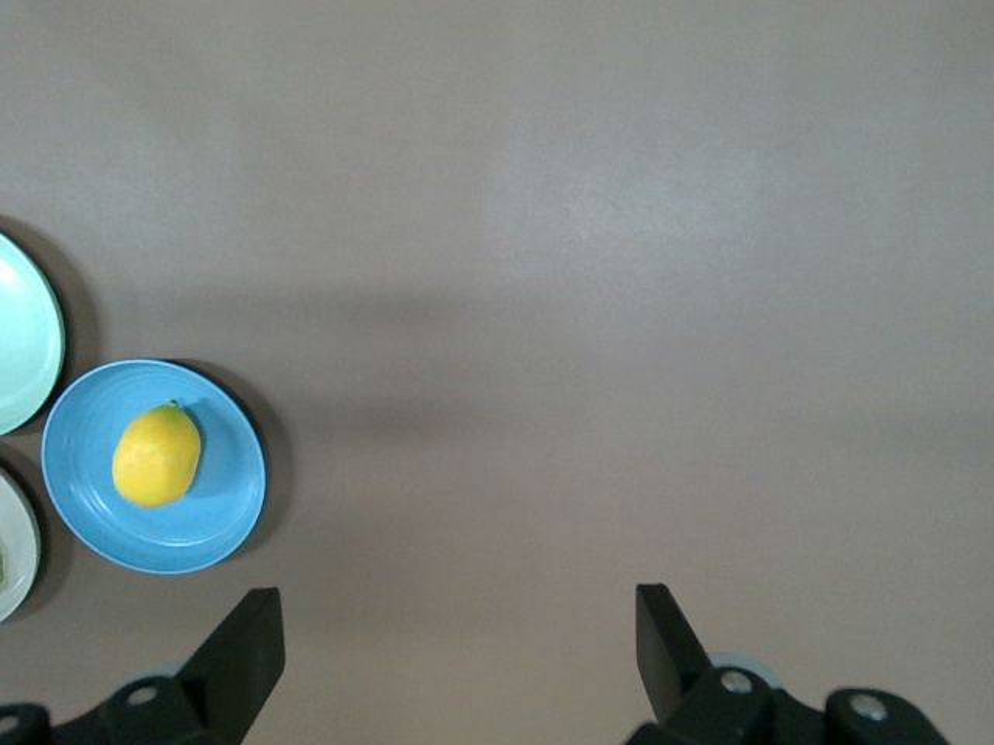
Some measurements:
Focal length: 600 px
To group a napkin with the blue plate at <222, 505>, which side of the photo, left or right, should it be placed on?
Answer: left
Which side should I shove the yellow lemon from, left or right, so it slides out of the frame across the closer side edge?
Answer: right
Does the yellow lemon come after or before the image centre in a right-to-left scan?
Answer: after
Is the empty mint-green plate at <19, 349> closest to the right or left edge of the photo?
Answer: left
